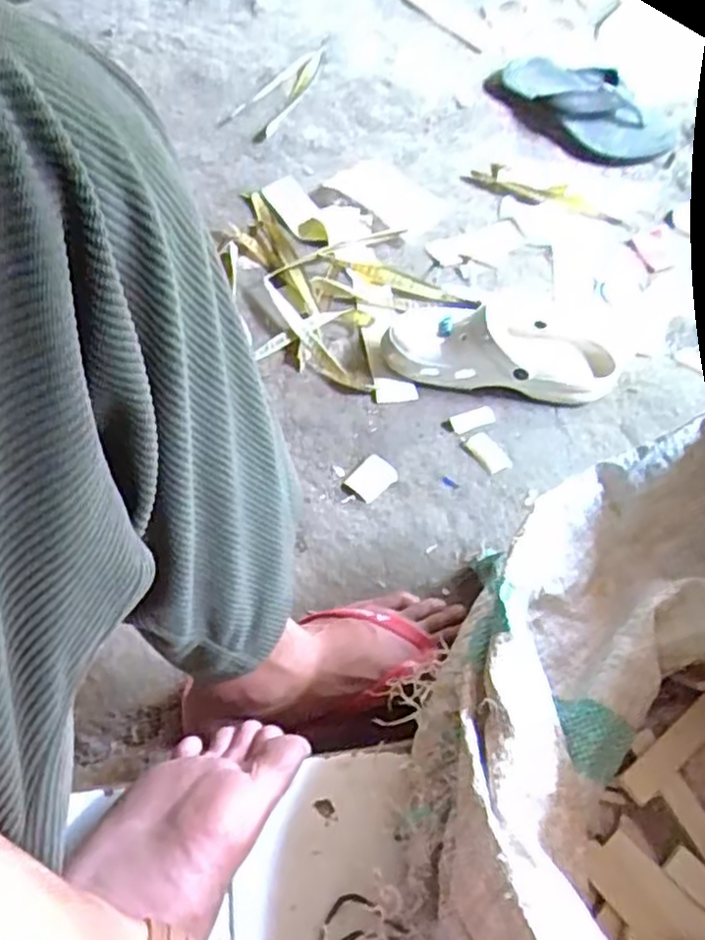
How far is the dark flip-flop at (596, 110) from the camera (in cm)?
97.7
